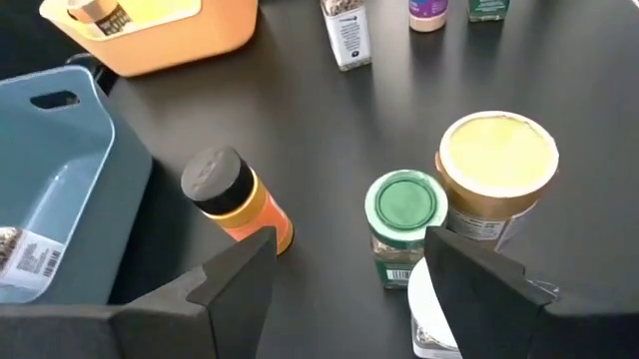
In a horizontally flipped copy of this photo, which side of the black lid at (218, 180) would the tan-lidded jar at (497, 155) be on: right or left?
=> left
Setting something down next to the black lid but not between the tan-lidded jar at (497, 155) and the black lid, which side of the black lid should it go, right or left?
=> left
